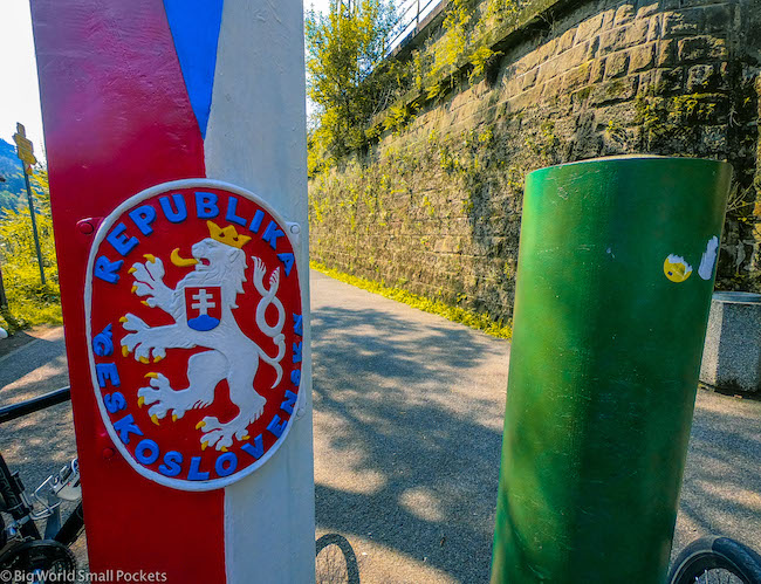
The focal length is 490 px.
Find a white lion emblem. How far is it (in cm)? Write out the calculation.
Location: (219, 341)
Endpoints: (207, 444), (210, 221)
Apparent size = sqrt((210 - 207)**2 + (444 - 221)**2) = 223 px
Real size ~ 30.0 cm
Distance from the camera = focal length * real size / apparent size = 490 * 30.0 / 223 = 65.9 cm
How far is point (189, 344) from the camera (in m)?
0.651
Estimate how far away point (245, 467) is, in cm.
69.2
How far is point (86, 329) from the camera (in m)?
0.642
